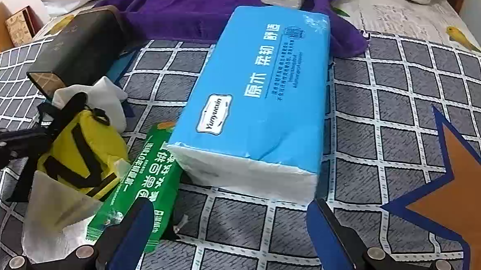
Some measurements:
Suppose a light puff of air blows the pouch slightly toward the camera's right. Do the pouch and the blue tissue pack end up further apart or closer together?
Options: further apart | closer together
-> closer together
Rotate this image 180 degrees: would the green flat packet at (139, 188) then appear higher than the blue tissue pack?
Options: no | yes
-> yes
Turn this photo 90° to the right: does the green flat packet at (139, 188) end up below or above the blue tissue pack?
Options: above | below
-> above
